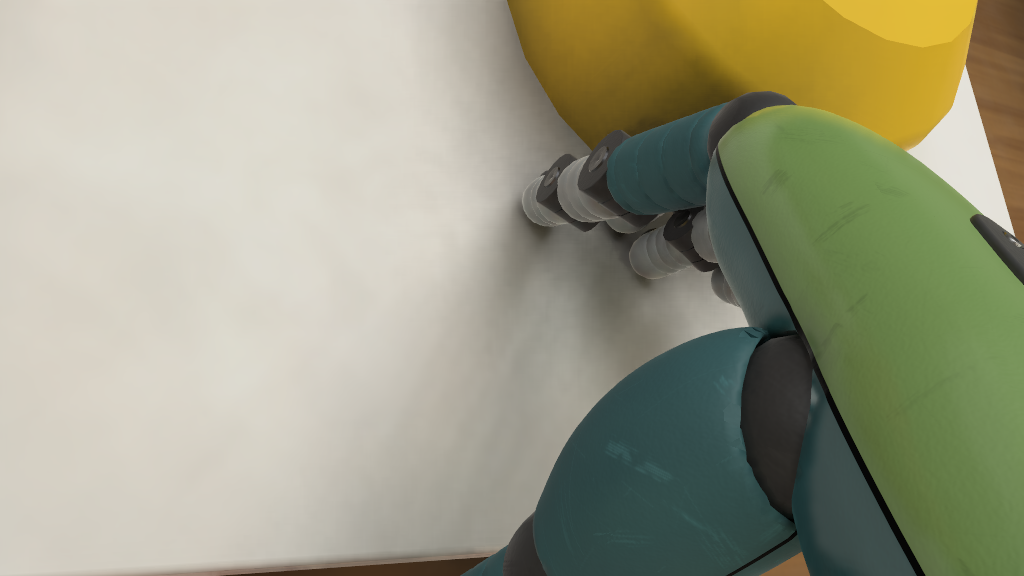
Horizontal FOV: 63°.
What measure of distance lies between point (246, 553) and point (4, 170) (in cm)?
9.2

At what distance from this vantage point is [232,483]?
0.171m

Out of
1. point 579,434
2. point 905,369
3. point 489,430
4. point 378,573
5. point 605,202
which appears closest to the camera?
point 905,369

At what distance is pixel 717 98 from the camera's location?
0.211 m

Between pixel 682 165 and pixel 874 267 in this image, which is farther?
pixel 682 165

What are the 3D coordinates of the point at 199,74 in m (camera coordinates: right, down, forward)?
(-0.074, -0.050, 0.197)

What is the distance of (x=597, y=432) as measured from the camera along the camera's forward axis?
109mm

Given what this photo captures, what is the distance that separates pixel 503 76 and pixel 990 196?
219 mm

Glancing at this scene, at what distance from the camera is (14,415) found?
0.157m

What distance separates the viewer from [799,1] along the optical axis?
0.657 feet

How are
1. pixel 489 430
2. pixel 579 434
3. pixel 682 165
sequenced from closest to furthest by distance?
pixel 579 434, pixel 682 165, pixel 489 430

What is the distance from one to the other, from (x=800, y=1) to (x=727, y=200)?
0.344 feet

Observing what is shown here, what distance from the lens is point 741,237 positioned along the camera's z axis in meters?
0.114

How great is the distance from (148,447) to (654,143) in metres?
0.116

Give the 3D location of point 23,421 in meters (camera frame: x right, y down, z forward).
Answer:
(-0.092, 0.025, 0.158)

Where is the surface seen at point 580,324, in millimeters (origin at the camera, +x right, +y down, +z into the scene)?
(18, 10, 224)

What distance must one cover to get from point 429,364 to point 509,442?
2.7cm

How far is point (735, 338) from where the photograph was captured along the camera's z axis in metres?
0.102

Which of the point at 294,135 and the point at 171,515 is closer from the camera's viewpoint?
the point at 171,515

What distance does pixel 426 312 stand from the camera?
8.03 inches

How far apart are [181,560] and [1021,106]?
1.387m

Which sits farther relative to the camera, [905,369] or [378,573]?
[378,573]

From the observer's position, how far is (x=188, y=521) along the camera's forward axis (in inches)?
6.50
